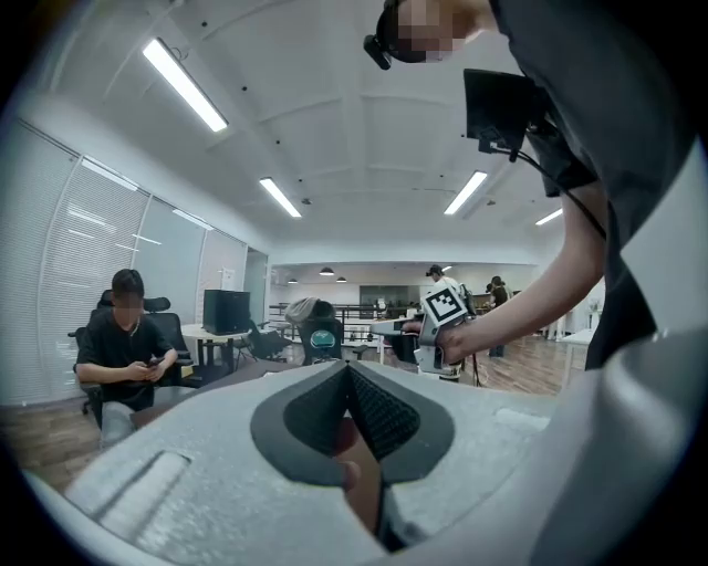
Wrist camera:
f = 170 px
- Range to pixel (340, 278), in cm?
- 582.5 centimeters
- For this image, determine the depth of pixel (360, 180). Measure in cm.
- 337.6 centimeters
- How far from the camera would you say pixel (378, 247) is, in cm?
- 416.1 centimeters
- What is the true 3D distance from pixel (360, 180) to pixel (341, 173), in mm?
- 463 millimeters
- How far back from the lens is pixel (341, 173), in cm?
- 315.5 centimeters
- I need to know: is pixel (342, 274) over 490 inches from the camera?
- no
